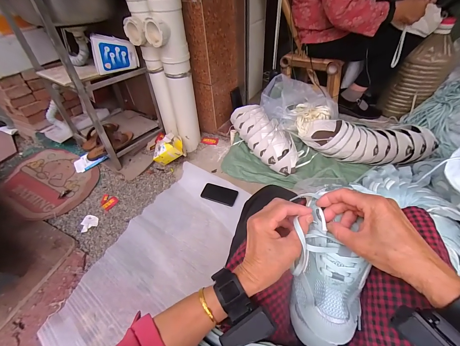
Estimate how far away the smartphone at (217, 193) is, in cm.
96.3
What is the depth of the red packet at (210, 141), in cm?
117.1
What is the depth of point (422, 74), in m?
0.950
